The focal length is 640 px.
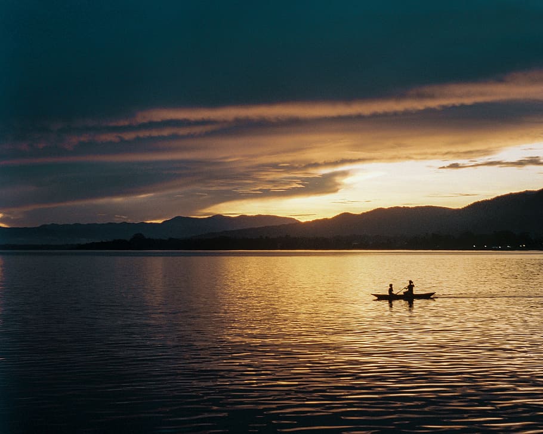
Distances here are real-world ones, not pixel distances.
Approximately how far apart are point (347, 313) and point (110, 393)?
3518 centimetres

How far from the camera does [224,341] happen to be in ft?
143

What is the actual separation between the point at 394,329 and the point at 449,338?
6049 millimetres

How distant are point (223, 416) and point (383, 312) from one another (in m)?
40.1

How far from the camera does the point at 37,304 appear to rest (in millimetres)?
70062

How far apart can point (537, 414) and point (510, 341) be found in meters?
18.9

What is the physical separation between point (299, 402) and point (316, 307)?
4068cm

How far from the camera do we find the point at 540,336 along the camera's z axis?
44219mm

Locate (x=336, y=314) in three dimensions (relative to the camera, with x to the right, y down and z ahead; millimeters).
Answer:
(6065, 9084, 58969)

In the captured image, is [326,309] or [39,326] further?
[326,309]

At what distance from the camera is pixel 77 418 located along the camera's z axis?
2433 centimetres

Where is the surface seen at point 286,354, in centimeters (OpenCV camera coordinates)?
(87, 818, 3784)

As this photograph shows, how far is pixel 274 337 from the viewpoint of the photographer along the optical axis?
147 feet

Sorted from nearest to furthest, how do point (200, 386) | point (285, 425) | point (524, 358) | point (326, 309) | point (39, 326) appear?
1. point (285, 425)
2. point (200, 386)
3. point (524, 358)
4. point (39, 326)
5. point (326, 309)

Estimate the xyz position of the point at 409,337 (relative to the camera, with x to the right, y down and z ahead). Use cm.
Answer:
(964, 841, 4434)

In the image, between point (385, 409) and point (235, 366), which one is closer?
point (385, 409)

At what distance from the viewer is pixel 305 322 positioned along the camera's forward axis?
5325 centimetres

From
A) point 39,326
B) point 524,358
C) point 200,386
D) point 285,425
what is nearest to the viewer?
point 285,425

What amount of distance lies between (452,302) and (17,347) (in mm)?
48783

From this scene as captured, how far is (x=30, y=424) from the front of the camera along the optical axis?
24.0 metres

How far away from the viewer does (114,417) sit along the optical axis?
80.3 feet

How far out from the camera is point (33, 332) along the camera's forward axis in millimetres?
47750

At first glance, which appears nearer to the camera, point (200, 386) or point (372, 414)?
point (372, 414)
